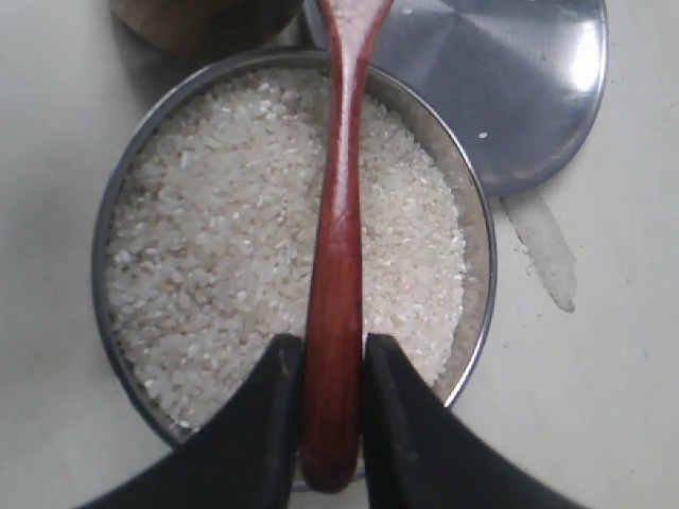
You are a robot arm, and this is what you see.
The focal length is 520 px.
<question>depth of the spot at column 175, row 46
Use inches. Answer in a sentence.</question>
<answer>Looking through the camera, the spot at column 175, row 46 is about 7.1 in away.</answer>
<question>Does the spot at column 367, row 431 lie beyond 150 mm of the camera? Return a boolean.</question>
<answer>False</answer>
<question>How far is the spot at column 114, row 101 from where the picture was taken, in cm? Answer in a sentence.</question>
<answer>From the lens, the spot at column 114, row 101 is about 20.2 cm away.</answer>
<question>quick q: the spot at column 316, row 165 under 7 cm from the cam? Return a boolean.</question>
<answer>False</answer>
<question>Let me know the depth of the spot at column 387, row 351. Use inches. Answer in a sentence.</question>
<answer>The spot at column 387, row 351 is at a depth of 4.2 in.</answer>
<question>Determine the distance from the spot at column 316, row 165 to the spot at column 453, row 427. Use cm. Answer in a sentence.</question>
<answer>The segment joining the spot at column 316, row 165 and the spot at column 453, row 427 has a length of 11.2 cm.</answer>
